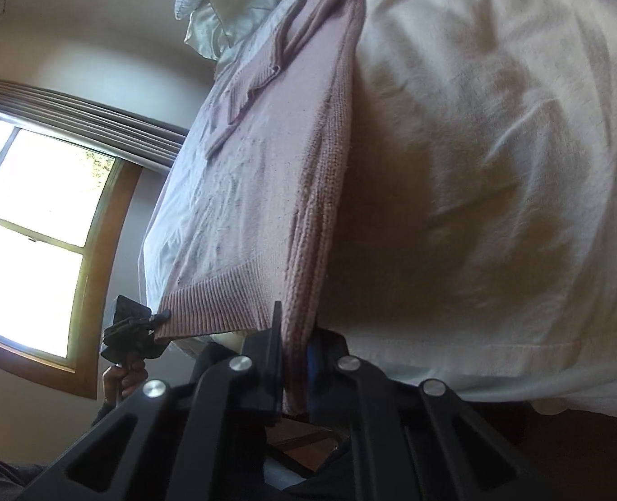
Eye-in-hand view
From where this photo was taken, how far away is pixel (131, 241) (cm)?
140.1 cm
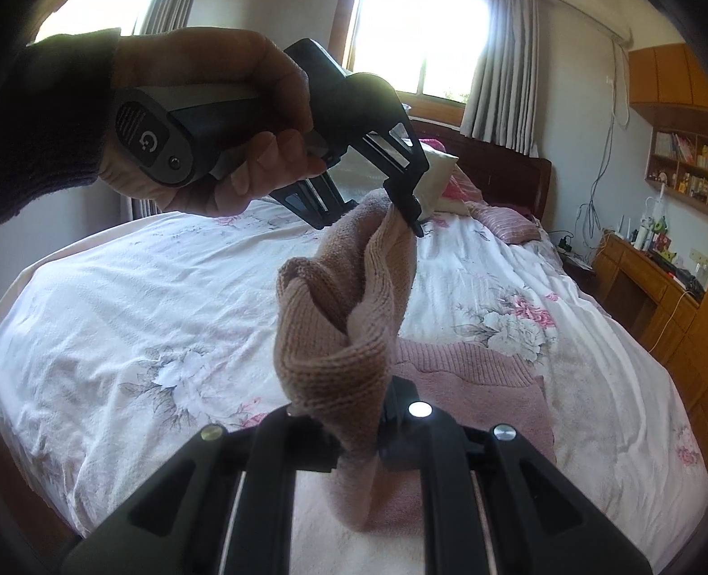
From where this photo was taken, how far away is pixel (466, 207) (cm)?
113.0 cm
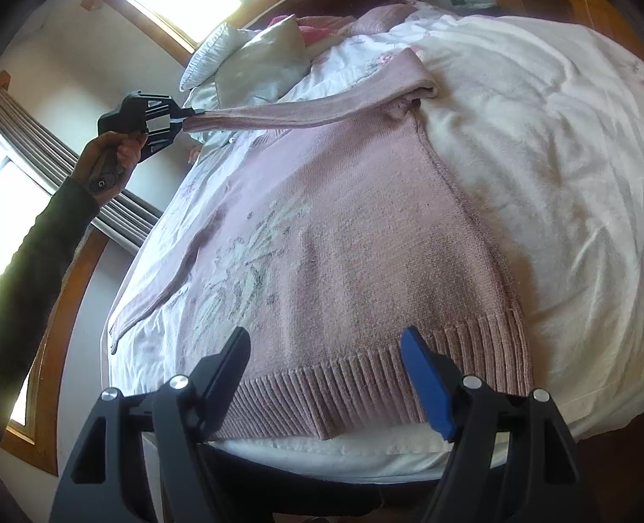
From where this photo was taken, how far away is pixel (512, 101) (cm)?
19.7 cm
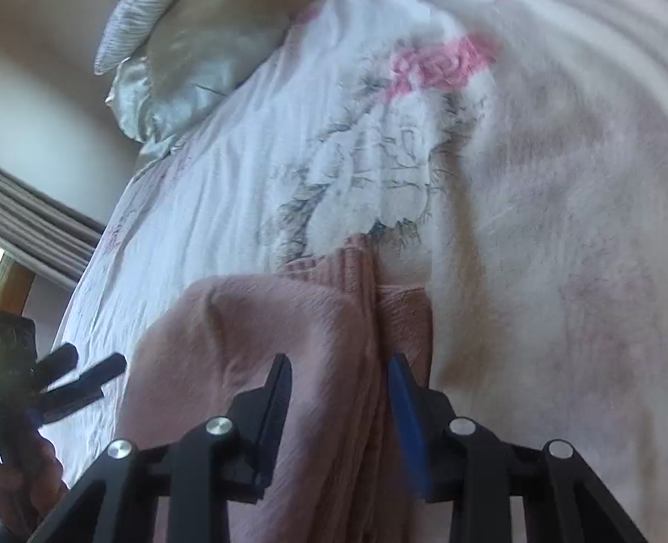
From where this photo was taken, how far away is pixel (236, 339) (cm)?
17.0 cm
